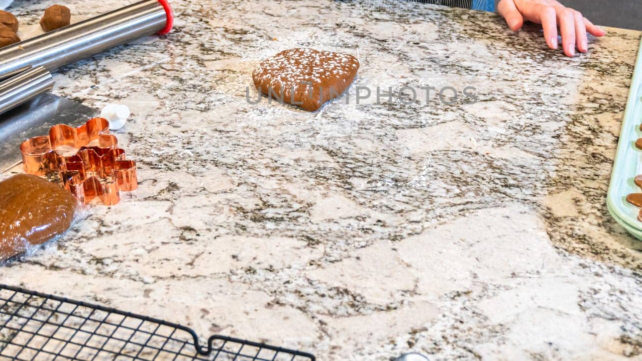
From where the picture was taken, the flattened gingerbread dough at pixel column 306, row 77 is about 53.6 inches away.
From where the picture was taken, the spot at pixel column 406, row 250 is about 45.1 inches away.
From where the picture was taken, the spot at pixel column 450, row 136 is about 51.5 inches away.
